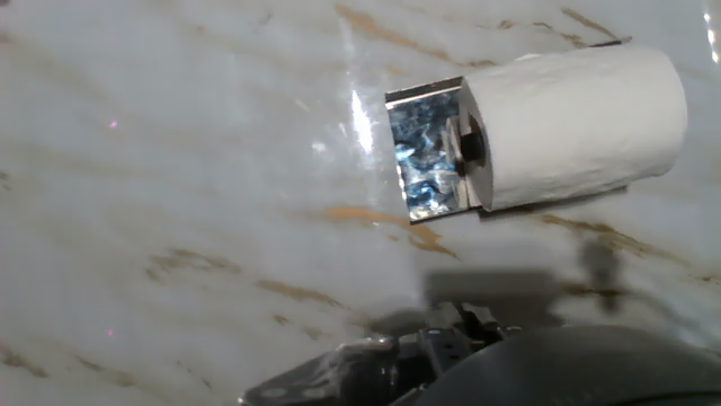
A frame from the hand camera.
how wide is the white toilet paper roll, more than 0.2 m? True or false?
False

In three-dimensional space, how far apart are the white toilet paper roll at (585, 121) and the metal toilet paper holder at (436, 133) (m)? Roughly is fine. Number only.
0.13

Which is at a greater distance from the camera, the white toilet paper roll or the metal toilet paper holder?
metal toilet paper holder

